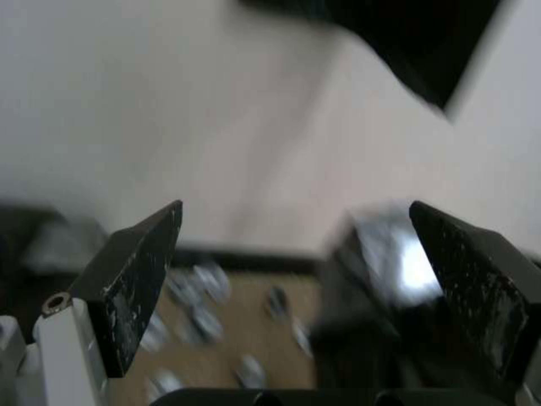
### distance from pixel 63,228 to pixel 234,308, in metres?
roughly 0.284m

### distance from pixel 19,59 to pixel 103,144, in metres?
roughly 0.106m

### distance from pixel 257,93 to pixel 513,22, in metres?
roughly 0.392m

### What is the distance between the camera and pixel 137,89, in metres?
roughly 0.346m

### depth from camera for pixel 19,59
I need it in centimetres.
roughly 29.9cm

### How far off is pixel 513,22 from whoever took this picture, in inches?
roughly 16.3in

